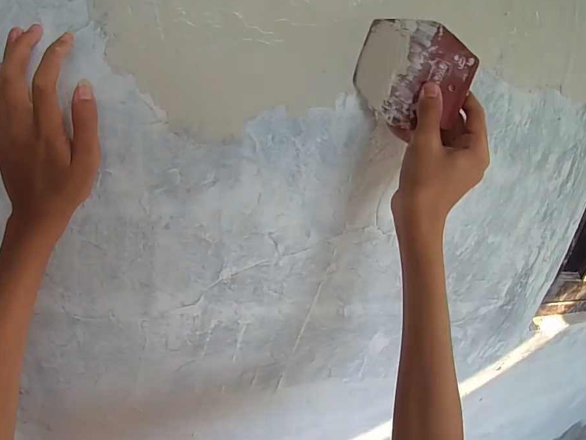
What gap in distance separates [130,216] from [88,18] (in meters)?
0.18

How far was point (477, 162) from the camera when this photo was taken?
0.979ft

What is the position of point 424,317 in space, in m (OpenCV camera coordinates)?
(0.107, 0.074, 0.303)

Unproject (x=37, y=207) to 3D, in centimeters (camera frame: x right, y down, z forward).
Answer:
(-18.7, -1.6, 25.4)

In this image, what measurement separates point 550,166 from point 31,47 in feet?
2.00

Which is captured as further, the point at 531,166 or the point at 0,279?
the point at 531,166

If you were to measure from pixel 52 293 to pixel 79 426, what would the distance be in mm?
242

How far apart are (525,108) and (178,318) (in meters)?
0.48

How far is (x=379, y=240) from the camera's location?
0.44 meters

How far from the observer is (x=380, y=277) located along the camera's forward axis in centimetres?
46.6

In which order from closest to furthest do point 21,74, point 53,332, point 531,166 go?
point 21,74, point 53,332, point 531,166

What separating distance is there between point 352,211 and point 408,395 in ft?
0.62

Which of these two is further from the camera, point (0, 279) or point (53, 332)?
point (53, 332)

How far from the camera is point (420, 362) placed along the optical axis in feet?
0.98

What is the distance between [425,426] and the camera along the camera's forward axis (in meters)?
0.29

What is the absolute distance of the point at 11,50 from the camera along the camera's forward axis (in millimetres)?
221

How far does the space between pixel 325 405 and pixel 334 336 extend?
0.16m

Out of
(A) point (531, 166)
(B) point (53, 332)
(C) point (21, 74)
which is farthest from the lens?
(A) point (531, 166)

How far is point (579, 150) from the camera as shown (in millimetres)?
493

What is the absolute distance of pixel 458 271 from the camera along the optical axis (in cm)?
50.7

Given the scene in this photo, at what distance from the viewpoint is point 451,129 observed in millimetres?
325

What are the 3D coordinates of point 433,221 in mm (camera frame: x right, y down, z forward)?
(111, -2, 302)
